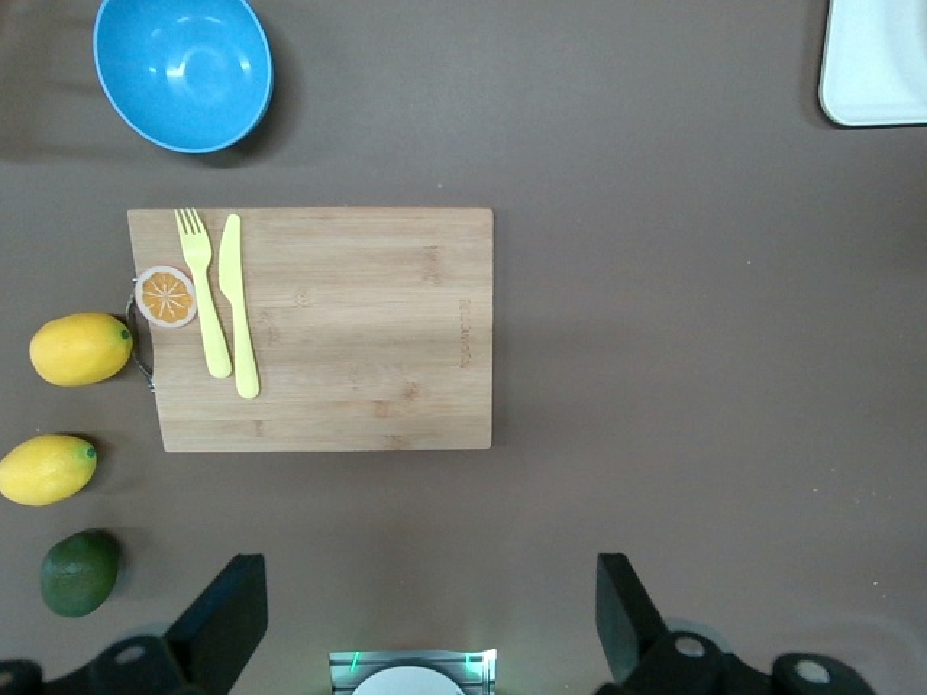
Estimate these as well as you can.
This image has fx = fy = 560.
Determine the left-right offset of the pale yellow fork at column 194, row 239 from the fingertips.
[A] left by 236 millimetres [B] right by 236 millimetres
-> [A] left by 236 millimetres
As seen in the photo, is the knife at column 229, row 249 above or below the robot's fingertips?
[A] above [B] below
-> [A] above
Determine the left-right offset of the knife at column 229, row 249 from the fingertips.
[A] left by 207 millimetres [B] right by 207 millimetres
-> [A] left by 207 millimetres
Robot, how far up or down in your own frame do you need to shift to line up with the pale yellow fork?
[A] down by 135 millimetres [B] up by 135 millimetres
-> [B] up by 135 millimetres
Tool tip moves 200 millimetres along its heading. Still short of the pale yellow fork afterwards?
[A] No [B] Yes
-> [B] Yes
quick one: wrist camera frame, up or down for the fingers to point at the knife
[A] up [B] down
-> [A] up
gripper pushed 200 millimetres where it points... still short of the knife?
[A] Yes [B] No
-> [A] Yes
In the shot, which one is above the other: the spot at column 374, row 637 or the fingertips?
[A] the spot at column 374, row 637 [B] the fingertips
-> [B] the fingertips
